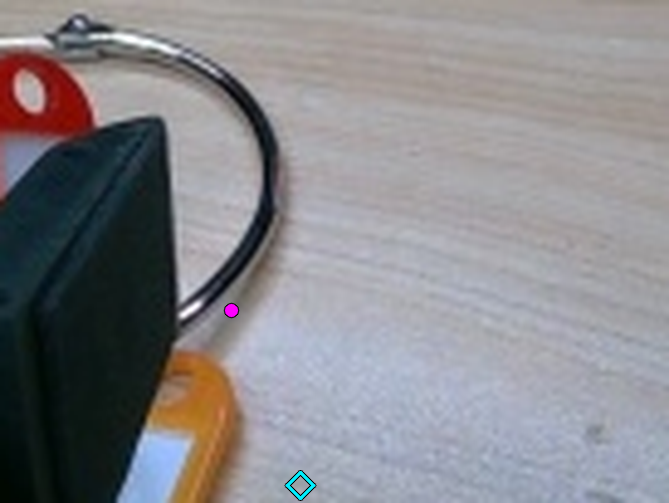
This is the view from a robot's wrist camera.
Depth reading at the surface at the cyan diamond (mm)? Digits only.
142
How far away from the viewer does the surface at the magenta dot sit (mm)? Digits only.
161
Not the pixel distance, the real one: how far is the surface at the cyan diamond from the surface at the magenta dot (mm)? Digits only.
31
